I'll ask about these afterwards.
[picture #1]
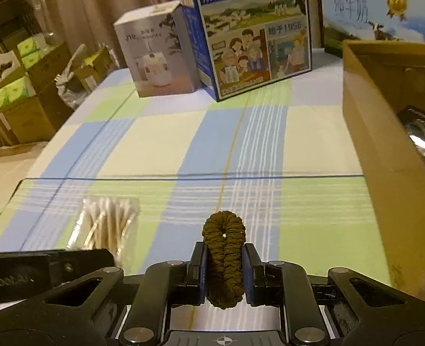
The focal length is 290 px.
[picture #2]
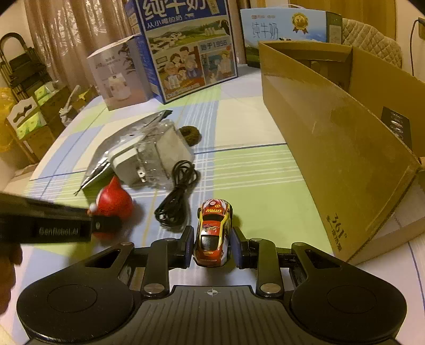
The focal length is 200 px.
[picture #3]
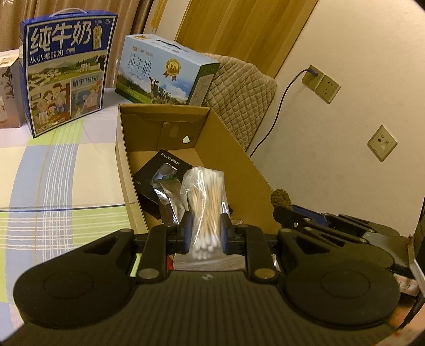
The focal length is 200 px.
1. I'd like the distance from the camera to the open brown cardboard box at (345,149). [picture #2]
~116mm
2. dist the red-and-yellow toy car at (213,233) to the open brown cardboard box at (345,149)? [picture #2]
~115mm
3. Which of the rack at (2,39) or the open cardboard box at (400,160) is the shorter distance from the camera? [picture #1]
the open cardboard box
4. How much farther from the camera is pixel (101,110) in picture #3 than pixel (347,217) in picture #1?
201mm
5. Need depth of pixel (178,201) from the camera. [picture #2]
~217mm
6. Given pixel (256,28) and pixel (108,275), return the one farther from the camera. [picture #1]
pixel (256,28)
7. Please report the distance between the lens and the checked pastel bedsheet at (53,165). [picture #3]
~336mm
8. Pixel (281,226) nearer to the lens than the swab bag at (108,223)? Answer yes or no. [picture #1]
no
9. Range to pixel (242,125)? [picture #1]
~478mm
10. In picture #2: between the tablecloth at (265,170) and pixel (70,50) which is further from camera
pixel (70,50)
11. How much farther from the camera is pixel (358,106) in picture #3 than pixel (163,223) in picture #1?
167mm
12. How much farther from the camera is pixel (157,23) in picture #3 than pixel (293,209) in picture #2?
556mm
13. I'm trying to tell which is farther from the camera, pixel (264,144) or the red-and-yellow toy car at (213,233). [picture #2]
pixel (264,144)
